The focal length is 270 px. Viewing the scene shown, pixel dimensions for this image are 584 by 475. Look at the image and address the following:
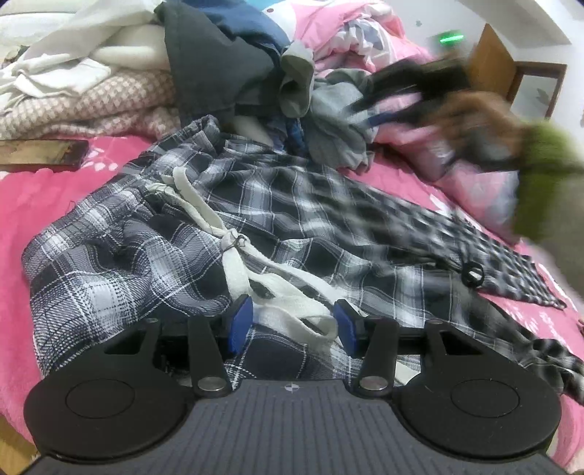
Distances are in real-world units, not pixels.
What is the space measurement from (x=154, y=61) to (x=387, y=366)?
0.366 metres

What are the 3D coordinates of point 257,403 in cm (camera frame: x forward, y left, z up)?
(5.4, 0.8, -3.7)

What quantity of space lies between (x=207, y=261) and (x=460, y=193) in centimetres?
73.4

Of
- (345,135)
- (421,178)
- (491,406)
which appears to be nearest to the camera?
(491,406)

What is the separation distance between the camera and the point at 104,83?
230mm

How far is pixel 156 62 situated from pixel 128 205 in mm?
227

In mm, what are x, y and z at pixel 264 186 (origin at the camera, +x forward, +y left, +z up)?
(274, 29, 55)

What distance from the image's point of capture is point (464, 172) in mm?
632

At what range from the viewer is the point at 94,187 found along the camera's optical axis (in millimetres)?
177

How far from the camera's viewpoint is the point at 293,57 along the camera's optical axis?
11.62 inches

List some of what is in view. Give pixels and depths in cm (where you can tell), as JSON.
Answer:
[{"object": "pink bedspread", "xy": [36, 197]}, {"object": "pink quilt", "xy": [364, 29], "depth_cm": 57.8}, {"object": "checked blanket", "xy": [91, 102], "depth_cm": 22.2}]

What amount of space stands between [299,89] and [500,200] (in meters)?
0.630

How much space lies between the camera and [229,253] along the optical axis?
0.518 feet

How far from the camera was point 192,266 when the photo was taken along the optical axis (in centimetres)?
13.8

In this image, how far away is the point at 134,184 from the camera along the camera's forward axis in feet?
0.544

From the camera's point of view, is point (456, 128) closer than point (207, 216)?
No

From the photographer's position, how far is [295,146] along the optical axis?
0.430m

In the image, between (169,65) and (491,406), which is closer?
(491,406)
